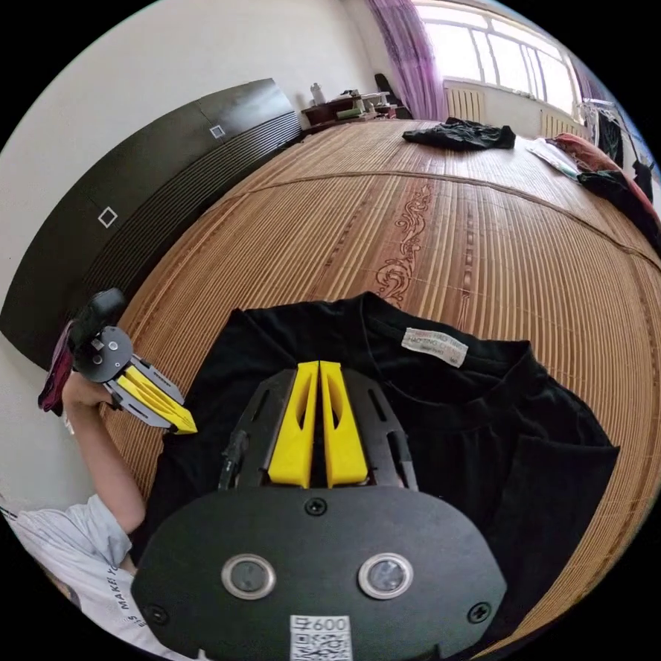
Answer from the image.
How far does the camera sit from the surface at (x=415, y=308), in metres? 0.325 m.
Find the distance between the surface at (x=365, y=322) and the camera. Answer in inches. 12.8 in.
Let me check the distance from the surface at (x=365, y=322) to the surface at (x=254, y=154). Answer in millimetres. 1939 mm.
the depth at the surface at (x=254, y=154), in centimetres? 134.6 cm.
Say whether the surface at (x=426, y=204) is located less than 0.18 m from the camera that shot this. No.
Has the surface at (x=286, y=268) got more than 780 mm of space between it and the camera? No.
